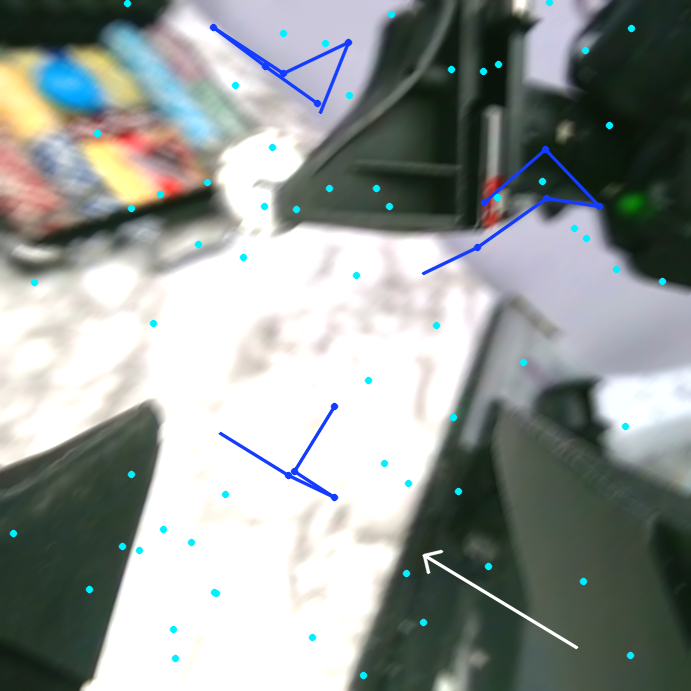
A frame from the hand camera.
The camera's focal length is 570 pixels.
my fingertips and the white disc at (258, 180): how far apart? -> From the fingertips, the distance to the white disc at (258, 180) comes to 4.4 inches.
